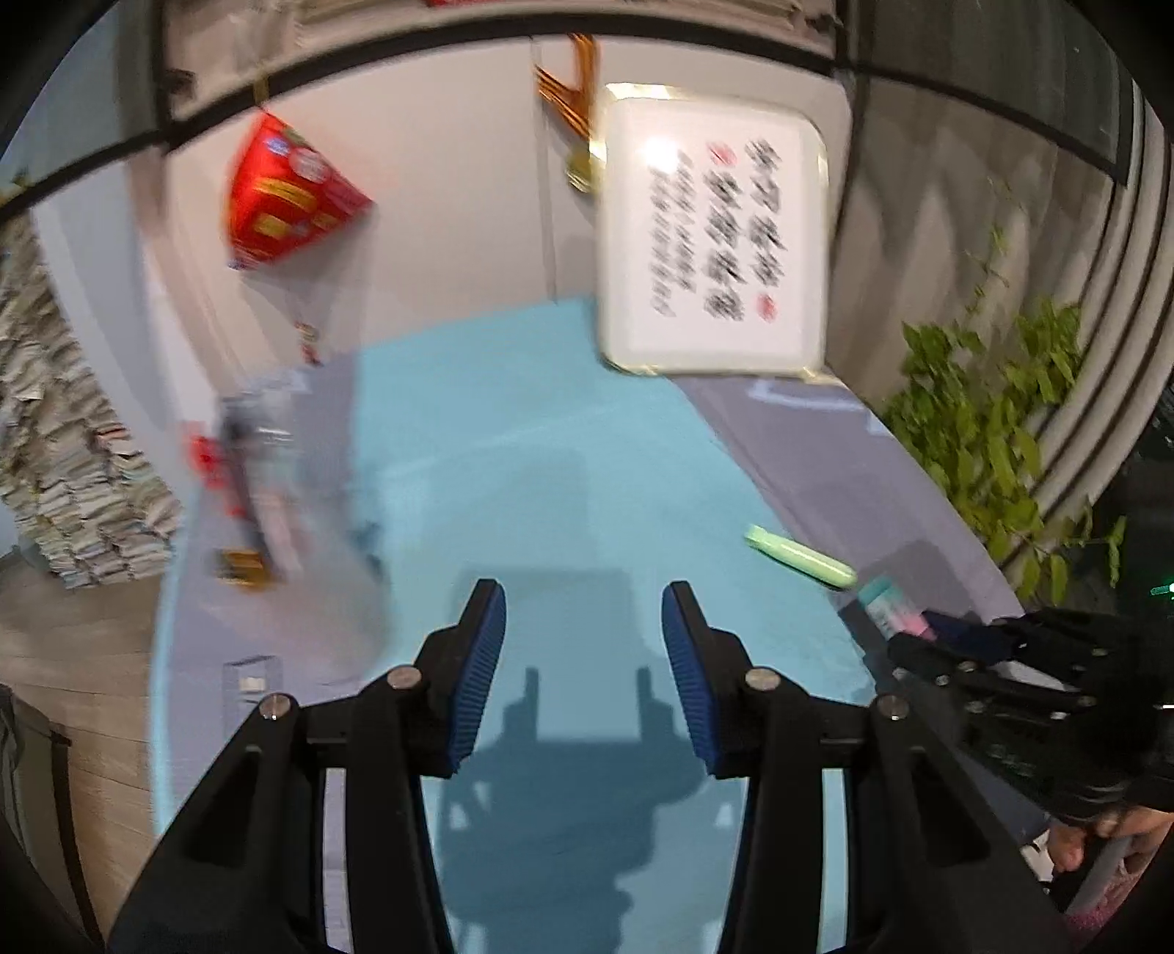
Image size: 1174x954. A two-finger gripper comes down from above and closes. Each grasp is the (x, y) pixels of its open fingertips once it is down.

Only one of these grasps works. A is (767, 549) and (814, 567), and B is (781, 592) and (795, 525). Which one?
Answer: B

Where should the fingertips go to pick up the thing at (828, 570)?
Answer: [[790, 584], [806, 541]]

